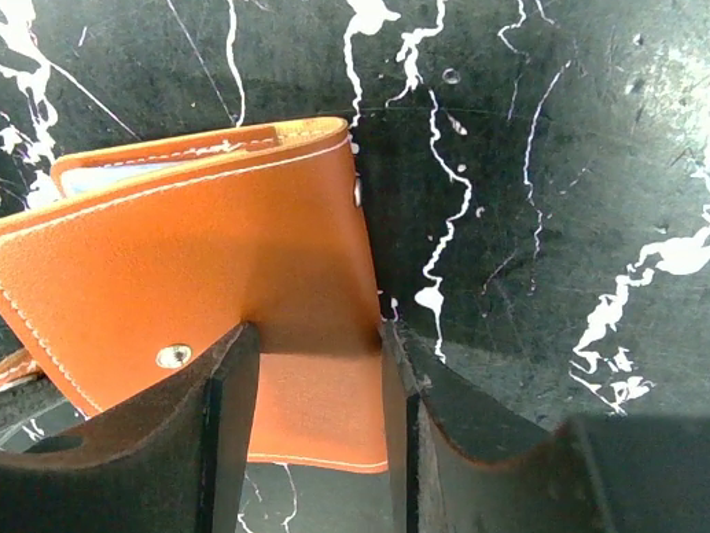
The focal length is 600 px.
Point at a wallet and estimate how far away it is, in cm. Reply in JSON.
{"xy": [199, 236], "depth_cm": 12.5}
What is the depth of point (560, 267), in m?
0.132
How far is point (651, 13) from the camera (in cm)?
10.0
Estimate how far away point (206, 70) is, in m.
0.132
